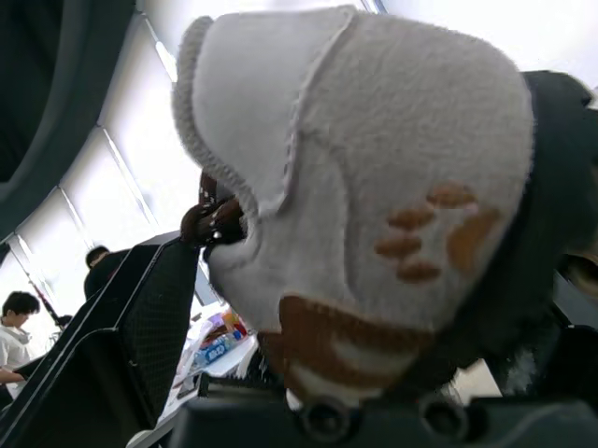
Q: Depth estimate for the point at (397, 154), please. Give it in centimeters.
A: Looks like 5.6 cm.
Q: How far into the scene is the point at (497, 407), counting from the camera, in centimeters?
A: 4.7 cm or so.
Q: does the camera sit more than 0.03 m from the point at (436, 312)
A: yes
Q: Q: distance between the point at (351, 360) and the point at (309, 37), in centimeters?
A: Just about 5.8 cm.
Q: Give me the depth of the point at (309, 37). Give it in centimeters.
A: That's 6.4 cm.
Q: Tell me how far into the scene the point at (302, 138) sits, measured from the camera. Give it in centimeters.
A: Close to 6.1 cm.
